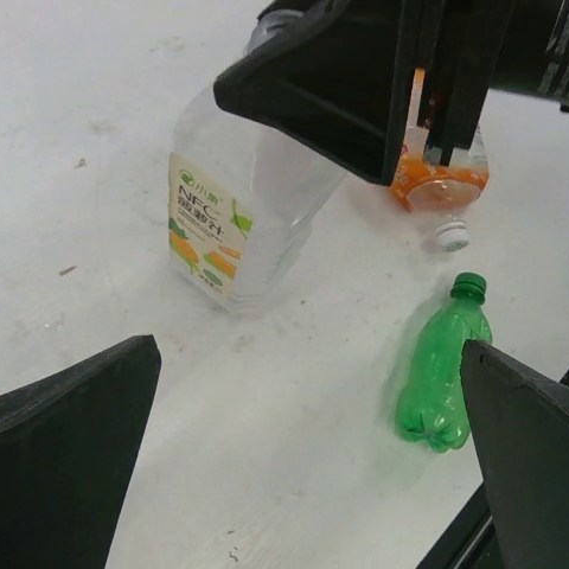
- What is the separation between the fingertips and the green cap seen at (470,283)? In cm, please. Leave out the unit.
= 35.0
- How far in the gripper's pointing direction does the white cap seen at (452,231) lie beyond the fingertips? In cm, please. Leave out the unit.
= 26.3
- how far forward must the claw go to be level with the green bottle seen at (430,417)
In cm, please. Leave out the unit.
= 9.3
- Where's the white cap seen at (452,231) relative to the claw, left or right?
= right
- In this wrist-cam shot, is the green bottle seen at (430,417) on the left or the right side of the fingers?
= right
